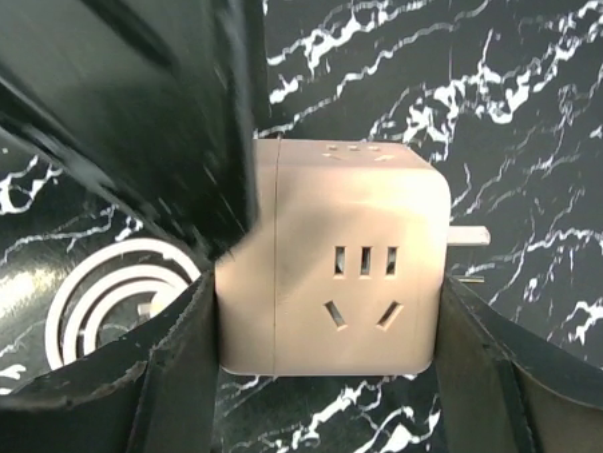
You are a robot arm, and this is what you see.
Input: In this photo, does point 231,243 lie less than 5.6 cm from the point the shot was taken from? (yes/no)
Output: no
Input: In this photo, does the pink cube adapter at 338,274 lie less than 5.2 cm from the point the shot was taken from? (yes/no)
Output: no
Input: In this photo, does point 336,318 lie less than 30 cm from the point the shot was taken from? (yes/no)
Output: yes
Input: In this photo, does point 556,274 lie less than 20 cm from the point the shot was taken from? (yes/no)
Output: no
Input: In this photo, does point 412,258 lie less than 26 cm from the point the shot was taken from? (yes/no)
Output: yes
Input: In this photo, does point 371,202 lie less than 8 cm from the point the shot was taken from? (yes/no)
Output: no
